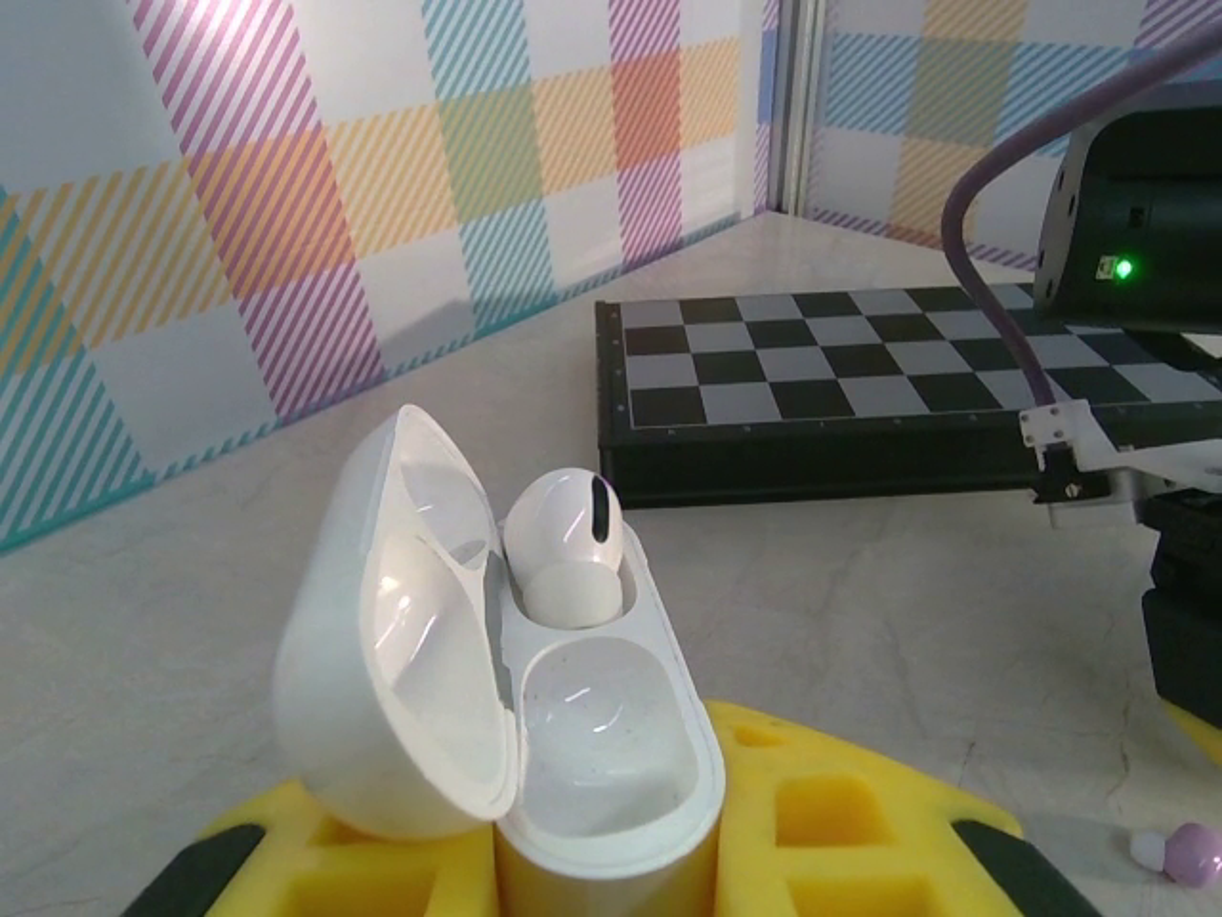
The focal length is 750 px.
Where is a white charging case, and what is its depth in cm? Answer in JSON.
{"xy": [440, 715], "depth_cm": 6.2}
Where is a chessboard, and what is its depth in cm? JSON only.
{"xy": [863, 392], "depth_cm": 41.8}
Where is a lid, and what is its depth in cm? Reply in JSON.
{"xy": [396, 730], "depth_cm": 5.3}
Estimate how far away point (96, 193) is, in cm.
40.4
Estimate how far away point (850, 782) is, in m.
0.068
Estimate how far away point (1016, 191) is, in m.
0.695
